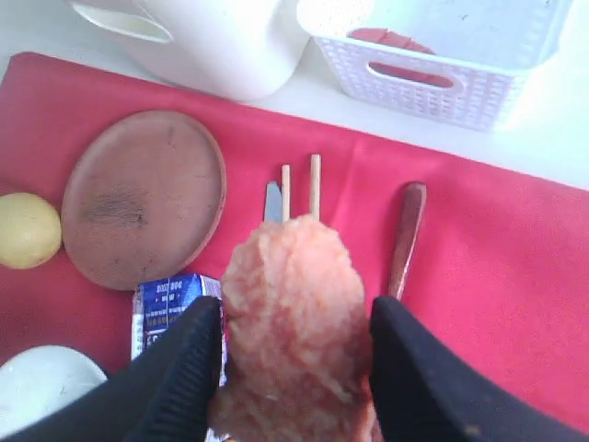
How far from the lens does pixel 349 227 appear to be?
1.037 ft

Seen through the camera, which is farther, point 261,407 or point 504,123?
point 504,123

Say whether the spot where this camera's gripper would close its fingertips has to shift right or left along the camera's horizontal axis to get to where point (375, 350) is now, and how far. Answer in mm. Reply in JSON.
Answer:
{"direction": "right", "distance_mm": 18}

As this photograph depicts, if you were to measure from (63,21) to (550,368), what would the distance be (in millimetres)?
522

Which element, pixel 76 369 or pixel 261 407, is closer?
pixel 261 407

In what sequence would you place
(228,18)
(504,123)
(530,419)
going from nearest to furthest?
(530,419), (228,18), (504,123)

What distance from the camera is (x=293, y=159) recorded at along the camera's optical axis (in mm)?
341

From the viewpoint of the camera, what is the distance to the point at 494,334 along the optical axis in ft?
0.90

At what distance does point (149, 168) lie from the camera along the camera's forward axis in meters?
0.38

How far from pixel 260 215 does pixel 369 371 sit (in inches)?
9.51

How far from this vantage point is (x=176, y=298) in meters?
0.29

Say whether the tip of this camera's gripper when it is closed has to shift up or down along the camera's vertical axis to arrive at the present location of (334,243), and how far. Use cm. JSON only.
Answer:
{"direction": "up", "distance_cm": 2.4}

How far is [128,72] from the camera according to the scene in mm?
423

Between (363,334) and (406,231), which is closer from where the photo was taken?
(363,334)

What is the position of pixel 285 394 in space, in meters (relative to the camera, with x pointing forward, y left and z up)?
(0.073, 0.001, -0.031)

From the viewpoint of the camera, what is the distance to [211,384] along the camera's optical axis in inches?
4.16

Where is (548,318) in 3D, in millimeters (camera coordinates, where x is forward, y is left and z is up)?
(266, -149, -67)

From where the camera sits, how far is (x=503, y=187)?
28.8 centimetres

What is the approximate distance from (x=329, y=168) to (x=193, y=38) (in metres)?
0.13

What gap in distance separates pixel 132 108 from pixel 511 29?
1.005 feet

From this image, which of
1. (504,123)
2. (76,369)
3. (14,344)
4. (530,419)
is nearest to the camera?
(530,419)

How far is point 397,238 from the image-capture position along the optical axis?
0.30 m

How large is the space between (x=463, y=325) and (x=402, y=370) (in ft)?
0.70

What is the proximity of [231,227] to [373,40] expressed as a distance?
17.1 cm

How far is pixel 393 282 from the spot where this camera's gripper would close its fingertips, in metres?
0.19

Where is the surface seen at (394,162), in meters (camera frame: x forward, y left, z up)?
(0.314, -0.070, 0.028)

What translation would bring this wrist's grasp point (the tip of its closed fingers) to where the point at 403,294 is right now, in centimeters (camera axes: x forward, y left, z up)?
(17.3, -7.0, -2.5)
